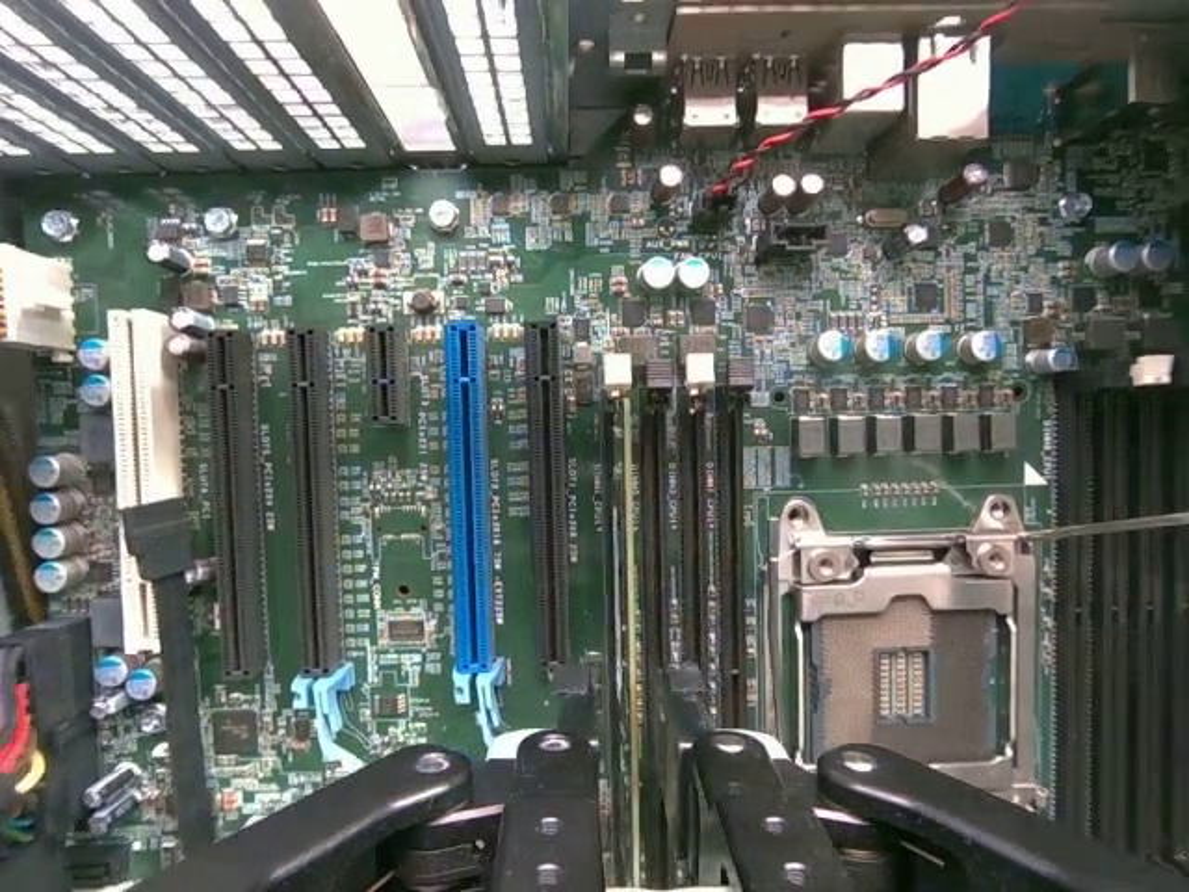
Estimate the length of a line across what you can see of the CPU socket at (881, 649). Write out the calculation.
Real span ≈ 7.5 cm
Edge pixels: (771, 649), (1035, 649)
Span in pixels = 1035 - 771 = 264 px
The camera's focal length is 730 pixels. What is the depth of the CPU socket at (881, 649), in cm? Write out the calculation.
Depth = focal length × real span / span in pixels = 730 × 7.5 / 264 = 20.7 cm
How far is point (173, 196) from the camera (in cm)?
19.3
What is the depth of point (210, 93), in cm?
15.1
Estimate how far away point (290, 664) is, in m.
0.20
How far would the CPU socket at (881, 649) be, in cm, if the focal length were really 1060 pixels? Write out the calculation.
Depth = focal length × real span / span in pixels = 1060 × 7.5 / 264 = 30.1 cm
